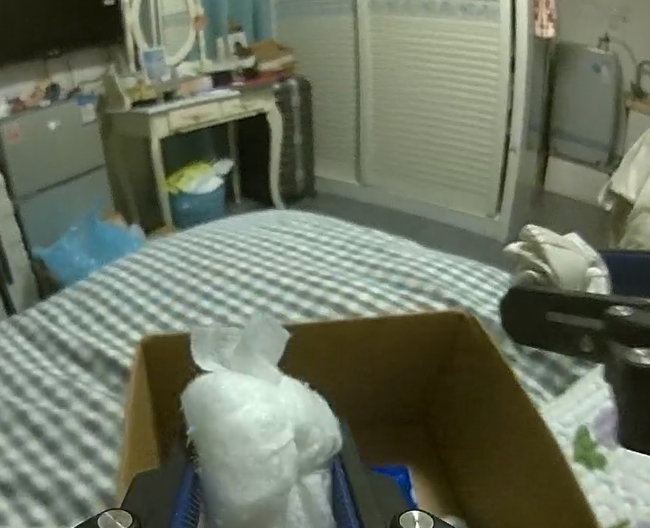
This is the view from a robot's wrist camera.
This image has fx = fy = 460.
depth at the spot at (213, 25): 2.17 meters
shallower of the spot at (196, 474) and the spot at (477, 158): the spot at (196, 474)
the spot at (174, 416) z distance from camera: 0.27 meters
